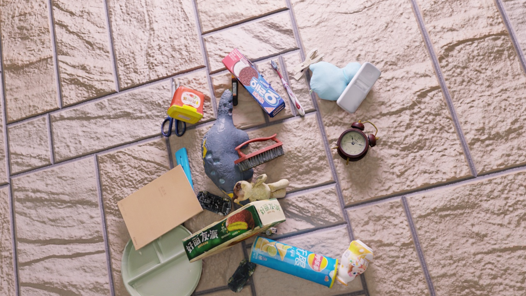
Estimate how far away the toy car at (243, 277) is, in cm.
96.7
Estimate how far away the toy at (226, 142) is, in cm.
100.4
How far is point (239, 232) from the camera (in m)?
0.88
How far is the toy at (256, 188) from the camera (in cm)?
95.5
